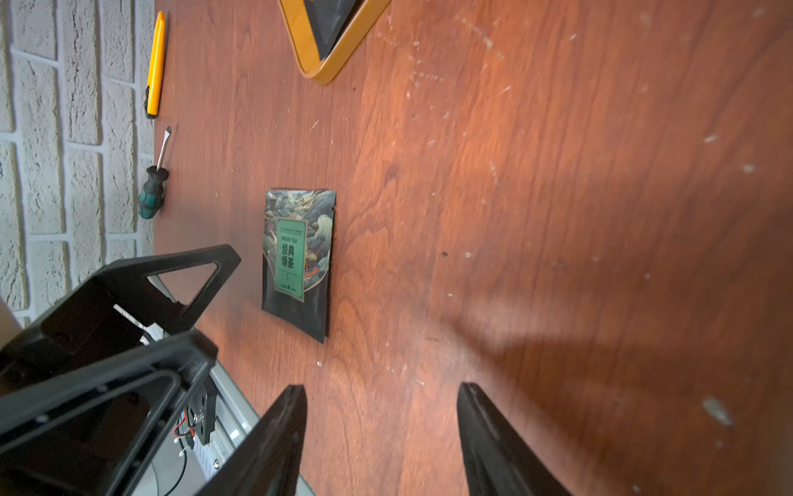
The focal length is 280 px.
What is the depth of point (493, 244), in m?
0.106
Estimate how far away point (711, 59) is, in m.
0.069
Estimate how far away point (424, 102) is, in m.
0.123
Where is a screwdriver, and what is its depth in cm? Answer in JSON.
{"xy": [153, 195], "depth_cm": 43.4}
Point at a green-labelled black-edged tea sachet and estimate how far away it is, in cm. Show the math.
Pixel: (298, 212)
Opposite edges: (295, 325), (301, 190)
Apparent size = √((301 − 295)² + (325 − 190)²) = 135 px
Physical size ≈ 8.6 cm
Distance from the camera = focal length × physical size / apparent size = 280 × 8.6 / 135 = 17.8 cm
